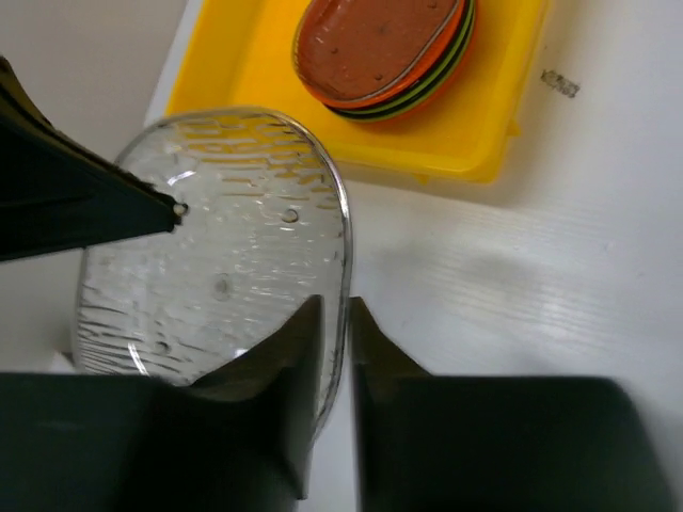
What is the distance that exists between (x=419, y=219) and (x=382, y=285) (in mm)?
60

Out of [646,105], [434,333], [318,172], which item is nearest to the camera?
[434,333]

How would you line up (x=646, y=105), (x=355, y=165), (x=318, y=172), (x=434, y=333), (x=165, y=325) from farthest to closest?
(x=355, y=165) > (x=646, y=105) > (x=165, y=325) > (x=318, y=172) > (x=434, y=333)

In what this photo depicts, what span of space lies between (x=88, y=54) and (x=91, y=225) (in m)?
0.47

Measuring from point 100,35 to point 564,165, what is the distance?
57.9 cm

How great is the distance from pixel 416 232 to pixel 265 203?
16.4cm

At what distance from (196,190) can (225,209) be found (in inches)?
0.76

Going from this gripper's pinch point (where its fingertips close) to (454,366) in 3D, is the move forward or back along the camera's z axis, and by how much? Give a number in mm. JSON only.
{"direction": "back", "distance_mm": 65}

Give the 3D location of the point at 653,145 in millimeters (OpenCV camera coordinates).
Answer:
(185, -66, 253)

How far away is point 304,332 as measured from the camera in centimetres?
11.1

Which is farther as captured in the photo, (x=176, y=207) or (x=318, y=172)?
(x=176, y=207)

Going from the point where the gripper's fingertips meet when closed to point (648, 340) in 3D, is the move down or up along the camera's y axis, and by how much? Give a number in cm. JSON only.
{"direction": "down", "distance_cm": 3.1}

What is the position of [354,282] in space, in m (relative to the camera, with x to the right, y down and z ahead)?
(0.003, 0.024, 0.352)

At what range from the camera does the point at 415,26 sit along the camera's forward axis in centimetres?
31.7

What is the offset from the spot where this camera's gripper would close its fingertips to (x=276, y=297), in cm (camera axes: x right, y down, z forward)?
(-2.6, 0.0, 3.3)

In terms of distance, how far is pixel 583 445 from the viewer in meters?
0.04

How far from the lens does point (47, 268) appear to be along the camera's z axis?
555mm

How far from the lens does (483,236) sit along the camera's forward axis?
0.30 metres

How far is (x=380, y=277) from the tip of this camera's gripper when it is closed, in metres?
0.19

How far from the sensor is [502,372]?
81mm

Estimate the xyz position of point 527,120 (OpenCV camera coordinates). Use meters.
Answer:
(0.127, -0.096, 0.300)

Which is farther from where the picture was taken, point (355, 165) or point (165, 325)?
point (355, 165)

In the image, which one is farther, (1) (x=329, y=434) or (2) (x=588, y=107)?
(1) (x=329, y=434)

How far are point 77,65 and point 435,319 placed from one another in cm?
54.6

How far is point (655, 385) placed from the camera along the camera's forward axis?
0.749ft

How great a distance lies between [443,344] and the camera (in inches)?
3.85

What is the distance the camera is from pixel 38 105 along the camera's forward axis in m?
0.51
